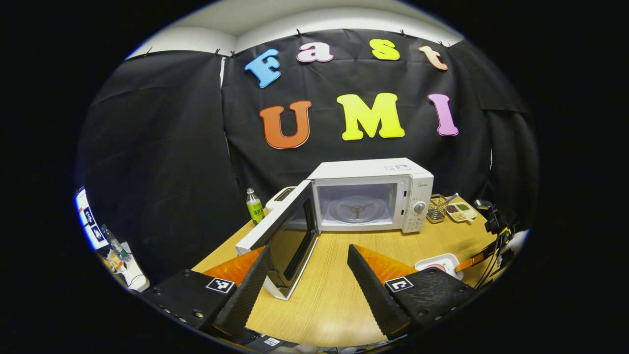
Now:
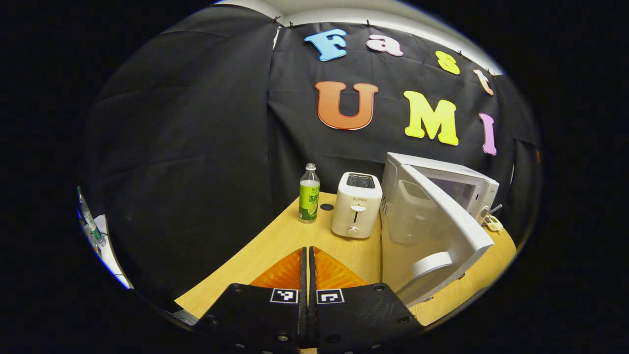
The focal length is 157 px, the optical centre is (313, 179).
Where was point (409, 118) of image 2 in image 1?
[345, 123]
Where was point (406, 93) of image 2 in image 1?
[339, 99]
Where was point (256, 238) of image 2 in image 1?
[225, 242]
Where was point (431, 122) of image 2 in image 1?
[368, 121]
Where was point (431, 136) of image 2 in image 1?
[371, 135]
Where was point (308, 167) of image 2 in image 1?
[248, 191]
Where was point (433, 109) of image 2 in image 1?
[370, 106]
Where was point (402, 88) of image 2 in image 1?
[334, 95]
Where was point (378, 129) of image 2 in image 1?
[317, 141]
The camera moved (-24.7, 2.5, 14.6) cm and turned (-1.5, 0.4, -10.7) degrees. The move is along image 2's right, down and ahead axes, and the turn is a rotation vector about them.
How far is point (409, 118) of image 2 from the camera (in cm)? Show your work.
Same point in image 1: (345, 123)
Lens distortion: too large to triangulate
Estimated depth ≈ 62.1 cm
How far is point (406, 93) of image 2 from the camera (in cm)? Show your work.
Same point in image 1: (339, 99)
Lens distortion: too large to triangulate
Estimated depth ≈ 58.5 cm
